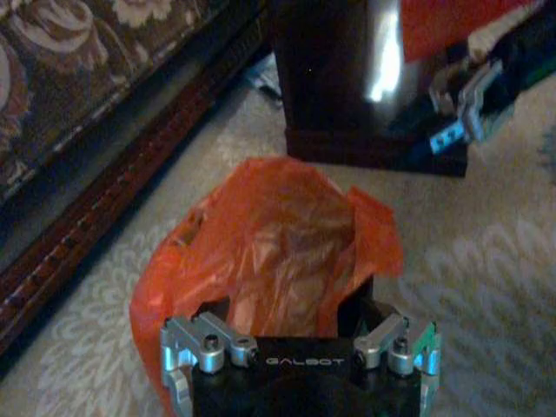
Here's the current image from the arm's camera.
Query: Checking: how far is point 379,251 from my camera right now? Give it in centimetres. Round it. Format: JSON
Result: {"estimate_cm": 26}
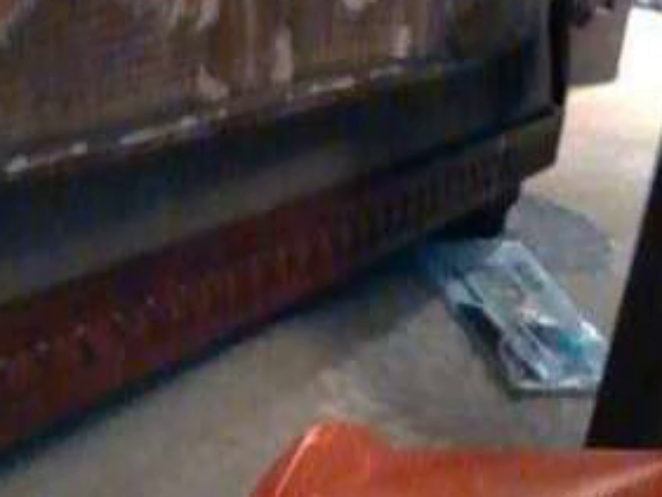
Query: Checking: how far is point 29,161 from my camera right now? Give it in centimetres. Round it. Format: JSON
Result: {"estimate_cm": 46}
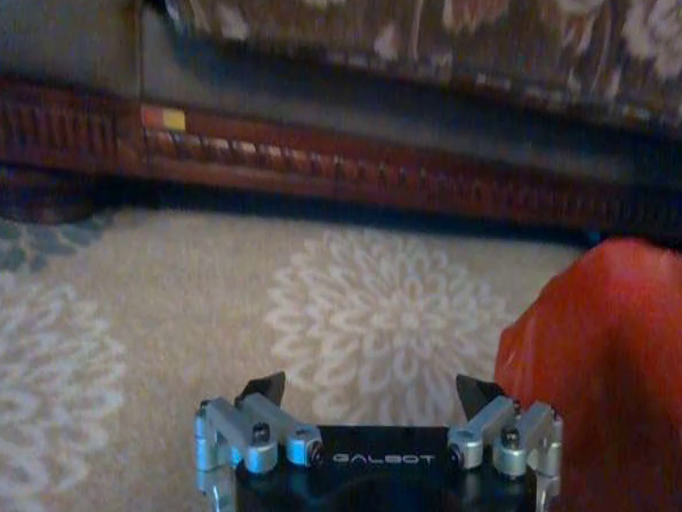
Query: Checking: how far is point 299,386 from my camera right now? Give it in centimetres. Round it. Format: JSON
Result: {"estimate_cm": 46}
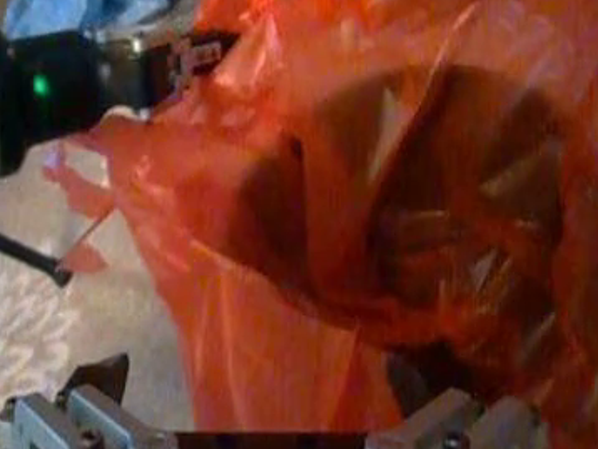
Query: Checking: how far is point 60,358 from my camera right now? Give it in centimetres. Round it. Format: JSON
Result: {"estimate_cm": 66}
